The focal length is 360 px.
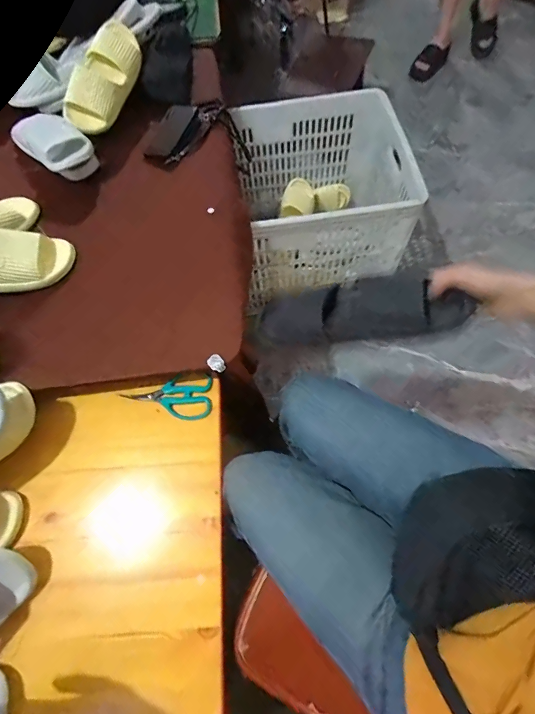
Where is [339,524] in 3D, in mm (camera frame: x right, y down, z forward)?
(97, 226, 486)

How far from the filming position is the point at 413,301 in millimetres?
432

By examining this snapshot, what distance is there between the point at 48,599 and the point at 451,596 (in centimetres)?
53.0

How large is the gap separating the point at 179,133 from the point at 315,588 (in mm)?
946

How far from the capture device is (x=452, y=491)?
0.40 m

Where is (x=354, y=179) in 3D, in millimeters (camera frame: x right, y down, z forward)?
(321, -659, 1342)

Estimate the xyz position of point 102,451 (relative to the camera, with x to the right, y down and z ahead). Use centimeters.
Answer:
(-27.3, 15.6, 59.9)

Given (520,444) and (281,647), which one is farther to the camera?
(520,444)

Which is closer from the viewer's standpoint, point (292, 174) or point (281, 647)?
point (281, 647)

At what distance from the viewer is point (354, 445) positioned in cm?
54.1

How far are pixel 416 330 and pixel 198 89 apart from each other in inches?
41.81

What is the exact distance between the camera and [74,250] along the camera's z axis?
71.6cm

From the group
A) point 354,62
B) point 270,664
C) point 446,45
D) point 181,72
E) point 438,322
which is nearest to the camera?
point 438,322

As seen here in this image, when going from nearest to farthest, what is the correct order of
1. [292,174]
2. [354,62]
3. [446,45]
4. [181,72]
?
1. [181,72]
2. [292,174]
3. [354,62]
4. [446,45]

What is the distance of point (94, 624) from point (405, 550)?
42.8 cm

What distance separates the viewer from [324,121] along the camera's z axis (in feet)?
3.79

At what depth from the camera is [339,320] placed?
488 mm

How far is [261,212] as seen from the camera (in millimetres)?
1448

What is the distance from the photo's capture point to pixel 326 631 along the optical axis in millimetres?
445

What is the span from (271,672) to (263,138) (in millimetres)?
1326

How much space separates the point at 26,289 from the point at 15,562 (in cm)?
46.1

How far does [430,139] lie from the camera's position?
1518 mm

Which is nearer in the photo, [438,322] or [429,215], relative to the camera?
[438,322]
